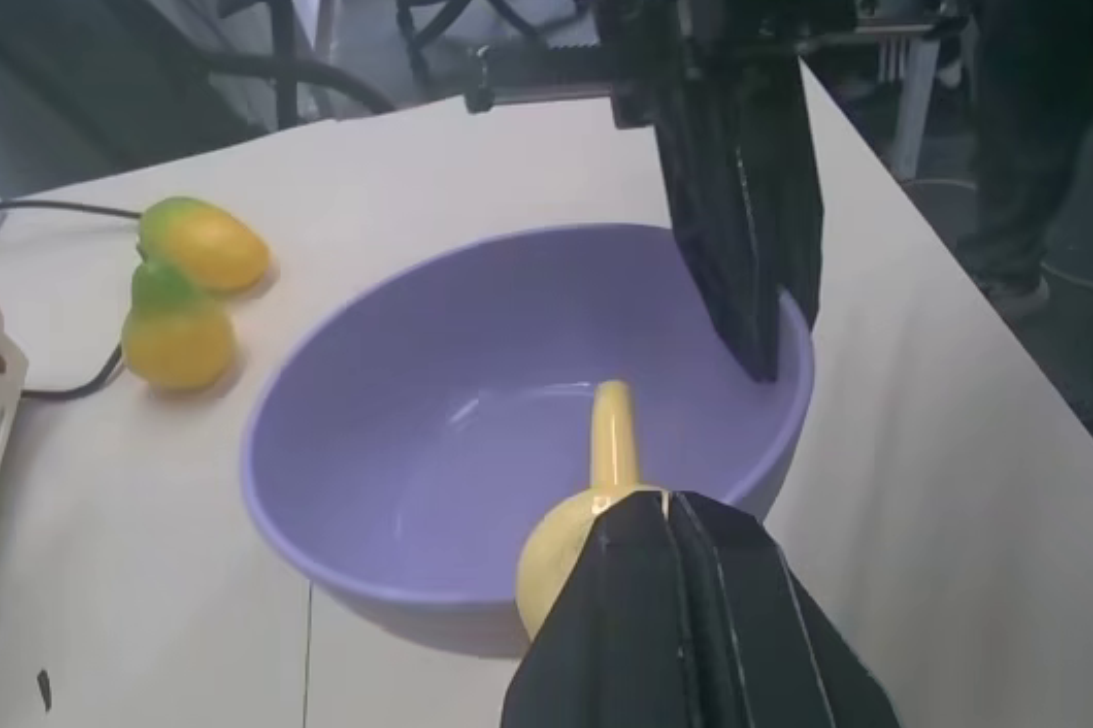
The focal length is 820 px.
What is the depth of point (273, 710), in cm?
33.0
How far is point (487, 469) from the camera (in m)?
0.225
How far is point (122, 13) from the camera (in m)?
0.956
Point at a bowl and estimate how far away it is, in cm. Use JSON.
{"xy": [415, 438], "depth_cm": 23.1}
